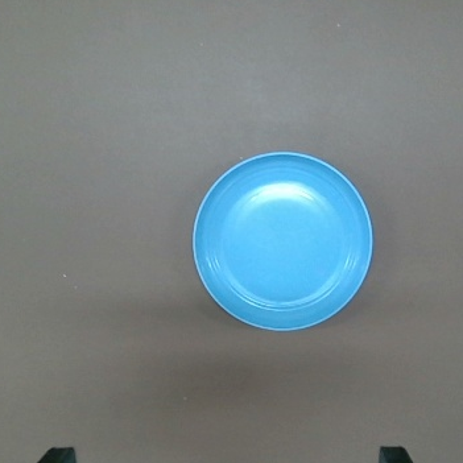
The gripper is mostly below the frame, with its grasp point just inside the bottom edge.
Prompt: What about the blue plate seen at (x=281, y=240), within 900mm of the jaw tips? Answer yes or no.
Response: yes

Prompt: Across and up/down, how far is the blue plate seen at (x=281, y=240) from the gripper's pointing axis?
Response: right: 33mm; up: 54mm

